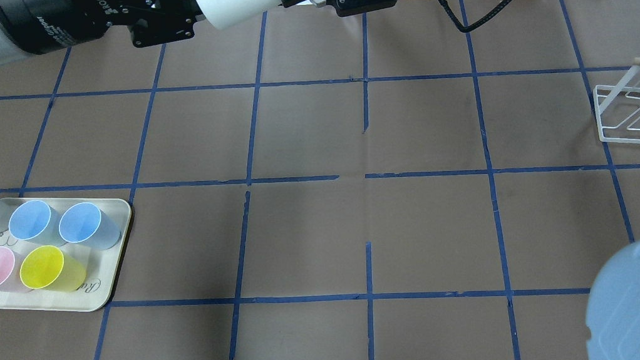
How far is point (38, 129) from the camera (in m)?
0.985
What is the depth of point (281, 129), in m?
0.941
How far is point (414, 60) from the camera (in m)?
0.994
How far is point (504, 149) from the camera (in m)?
0.897
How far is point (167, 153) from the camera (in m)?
0.937
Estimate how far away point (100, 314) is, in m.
0.799
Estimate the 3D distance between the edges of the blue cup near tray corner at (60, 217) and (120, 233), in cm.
10.2
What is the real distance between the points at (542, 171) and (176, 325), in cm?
74.9
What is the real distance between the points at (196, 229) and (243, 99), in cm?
30.8
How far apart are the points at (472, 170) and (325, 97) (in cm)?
35.5
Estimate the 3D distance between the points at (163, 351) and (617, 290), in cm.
75.0
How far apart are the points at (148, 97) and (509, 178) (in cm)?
80.7
